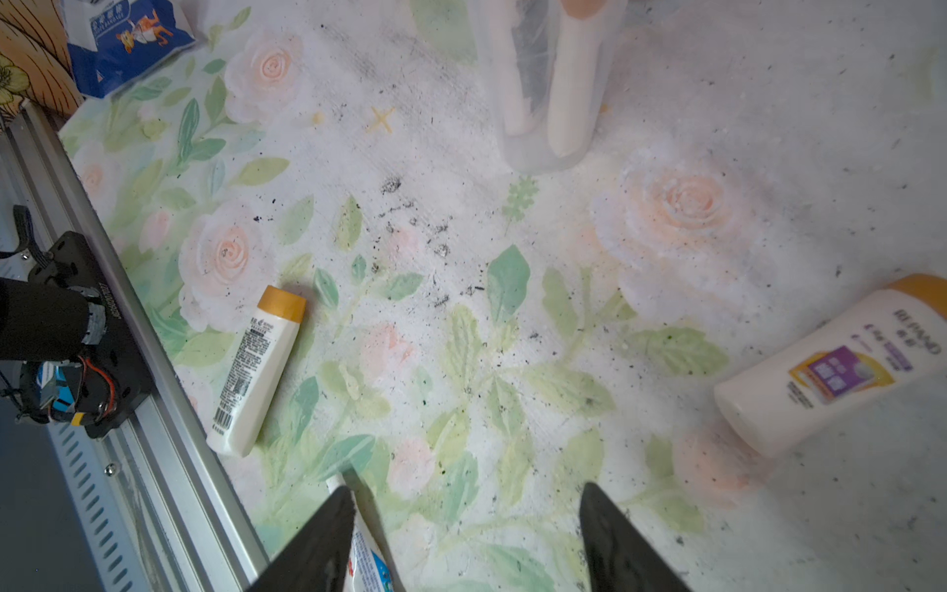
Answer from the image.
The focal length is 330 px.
What's the left/right, up/down, in/out move that gets the jaws onto the toothpaste tube at pixel (370, 558) in mm? Answer: Left 63mm, down 144mm and forward 63mm.
